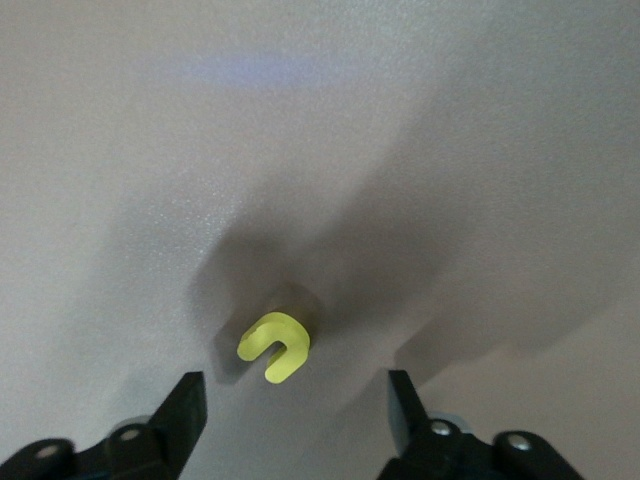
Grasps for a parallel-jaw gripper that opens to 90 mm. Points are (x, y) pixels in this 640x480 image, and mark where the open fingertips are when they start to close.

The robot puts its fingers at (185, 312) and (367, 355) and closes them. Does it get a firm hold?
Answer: Yes

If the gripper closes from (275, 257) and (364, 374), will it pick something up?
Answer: No

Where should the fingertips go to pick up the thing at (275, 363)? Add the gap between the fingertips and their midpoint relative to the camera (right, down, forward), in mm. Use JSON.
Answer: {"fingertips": [[234, 303], [319, 376]], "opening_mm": 47, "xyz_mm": [-18, 40, 155]}

